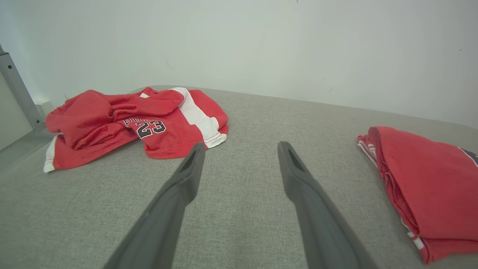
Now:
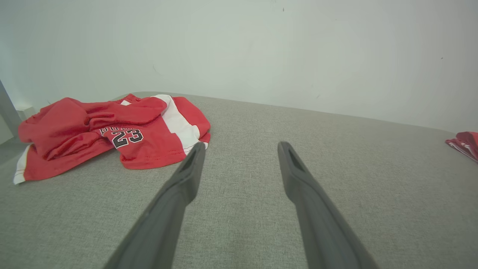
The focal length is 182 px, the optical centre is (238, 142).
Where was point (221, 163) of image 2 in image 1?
[241, 153]
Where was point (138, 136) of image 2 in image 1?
[161, 127]
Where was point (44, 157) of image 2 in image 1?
[72, 147]
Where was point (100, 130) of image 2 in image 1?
[124, 121]
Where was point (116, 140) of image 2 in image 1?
[141, 131]
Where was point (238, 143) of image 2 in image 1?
[256, 135]
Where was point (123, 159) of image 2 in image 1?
[147, 149]
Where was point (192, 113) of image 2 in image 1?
[208, 105]
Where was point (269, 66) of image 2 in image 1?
[282, 59]
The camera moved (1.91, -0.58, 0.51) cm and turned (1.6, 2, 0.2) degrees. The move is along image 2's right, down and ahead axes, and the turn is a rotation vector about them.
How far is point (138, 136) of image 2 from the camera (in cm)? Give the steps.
Match in image 1: (161, 127)
Lens distortion: small
With the camera's turn undone = (161, 127) rotated by (-1.6, -2, -0.2) degrees = (154, 132)
Disparity in x = 154 - 138 = 16 px
Pixels from centre = 154 - 238 = -84 px
Depth = (focal length * move right - pixels from centre * move ahead) / disparity = (182 * 1.91 - (-84) * 0.51) / 16 = (347.62 - (-42.84)) / 16 = 390.46 / 16 = 24.4 cm
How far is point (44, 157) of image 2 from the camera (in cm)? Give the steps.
Match in image 1: (72, 147)
Lens distortion: too large to triangulate
Depth ~ 22.0 cm
